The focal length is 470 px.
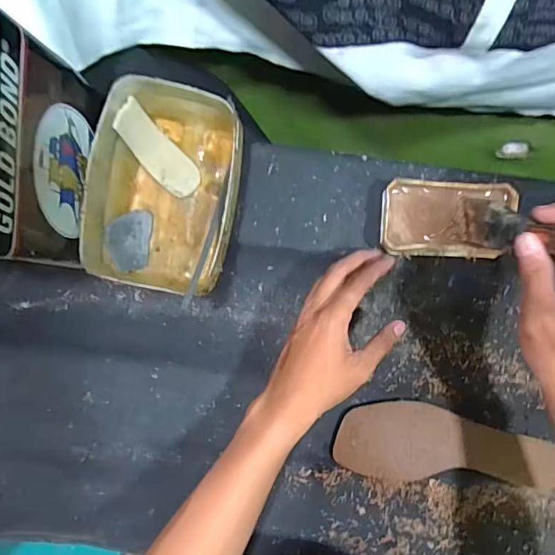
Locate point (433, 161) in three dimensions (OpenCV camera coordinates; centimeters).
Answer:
(33.9, -24.1, 103.2)

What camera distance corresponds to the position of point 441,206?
1.509 ft

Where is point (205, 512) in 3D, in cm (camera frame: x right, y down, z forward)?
(-5.8, 18.9, 35.9)

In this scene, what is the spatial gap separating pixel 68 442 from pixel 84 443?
16mm

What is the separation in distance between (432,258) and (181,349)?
0.939ft

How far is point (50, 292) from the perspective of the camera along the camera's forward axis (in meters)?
0.565

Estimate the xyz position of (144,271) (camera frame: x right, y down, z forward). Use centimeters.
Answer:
(-13.2, -0.1, 50.8)

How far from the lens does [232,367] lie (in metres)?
0.515

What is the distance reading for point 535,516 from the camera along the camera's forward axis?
1.492 ft

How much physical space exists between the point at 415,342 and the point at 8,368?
44.6 cm

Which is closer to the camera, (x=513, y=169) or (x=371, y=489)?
(x=371, y=489)

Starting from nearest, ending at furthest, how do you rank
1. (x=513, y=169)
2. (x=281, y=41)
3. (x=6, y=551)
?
(x=281, y=41) < (x=6, y=551) < (x=513, y=169)

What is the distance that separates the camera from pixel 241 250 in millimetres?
518

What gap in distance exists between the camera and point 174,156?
504 millimetres

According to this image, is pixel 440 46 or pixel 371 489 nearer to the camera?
pixel 371 489

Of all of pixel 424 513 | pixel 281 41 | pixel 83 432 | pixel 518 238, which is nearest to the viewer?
pixel 518 238

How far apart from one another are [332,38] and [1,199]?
14.50 inches

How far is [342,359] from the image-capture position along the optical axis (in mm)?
390

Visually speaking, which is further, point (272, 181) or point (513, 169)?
point (513, 169)

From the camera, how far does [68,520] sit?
50.7 centimetres

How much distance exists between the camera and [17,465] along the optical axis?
527 mm

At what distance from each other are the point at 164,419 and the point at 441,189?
1.214ft

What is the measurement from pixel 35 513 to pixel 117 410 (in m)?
0.152
